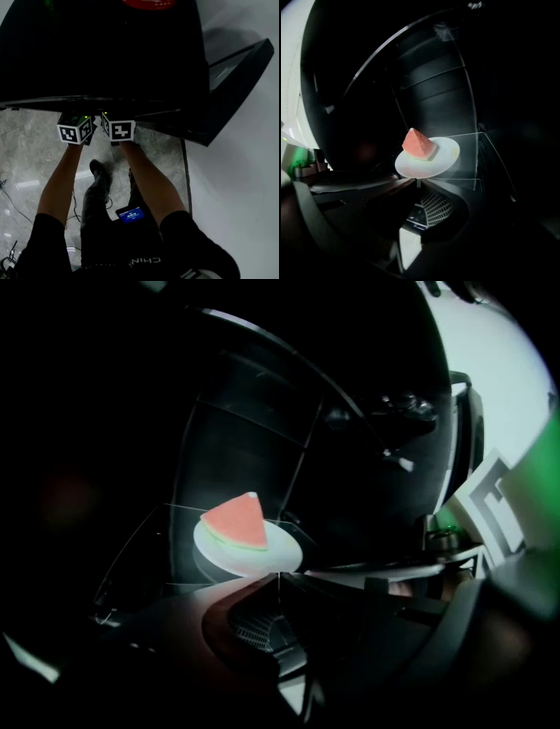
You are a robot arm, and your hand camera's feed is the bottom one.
Query: Along the viewing direction, how far away is the surface at (278, 513)?
A. 65.0 cm
B. 40.2 cm
Result: B.
